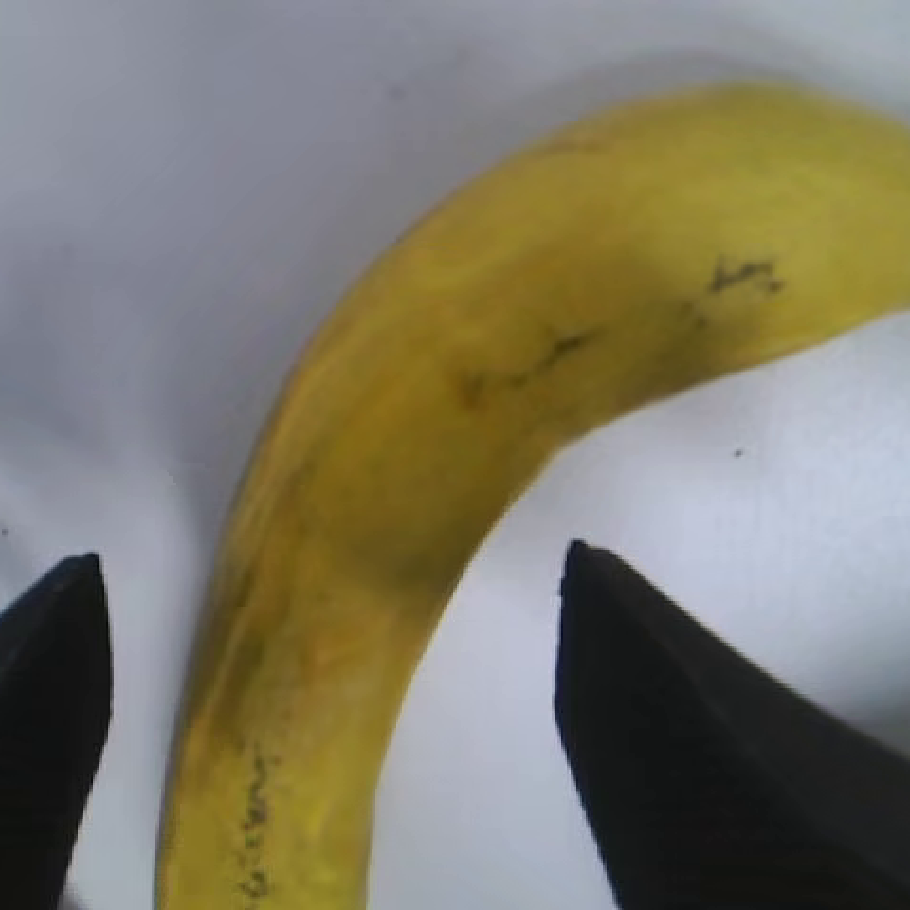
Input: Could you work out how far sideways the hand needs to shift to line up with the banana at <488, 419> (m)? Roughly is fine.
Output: The off-center distance of the banana at <488, 419> from the gripper centerline is 0.02 m right.
